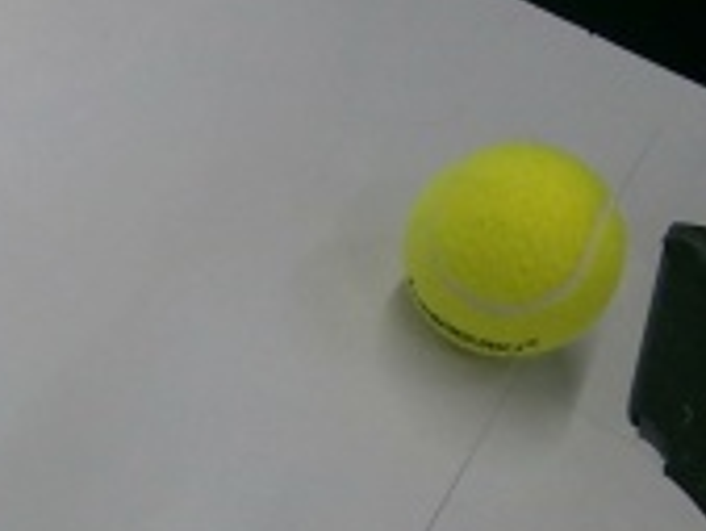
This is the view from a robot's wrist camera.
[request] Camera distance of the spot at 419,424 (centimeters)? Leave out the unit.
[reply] 28.1
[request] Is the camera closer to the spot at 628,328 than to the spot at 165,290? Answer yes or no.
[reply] no
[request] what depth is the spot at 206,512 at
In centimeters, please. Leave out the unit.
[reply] 23.6
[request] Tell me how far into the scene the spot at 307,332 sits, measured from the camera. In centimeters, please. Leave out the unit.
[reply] 29.4
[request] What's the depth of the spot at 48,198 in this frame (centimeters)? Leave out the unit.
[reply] 30.3
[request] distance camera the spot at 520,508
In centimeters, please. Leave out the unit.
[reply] 27.1
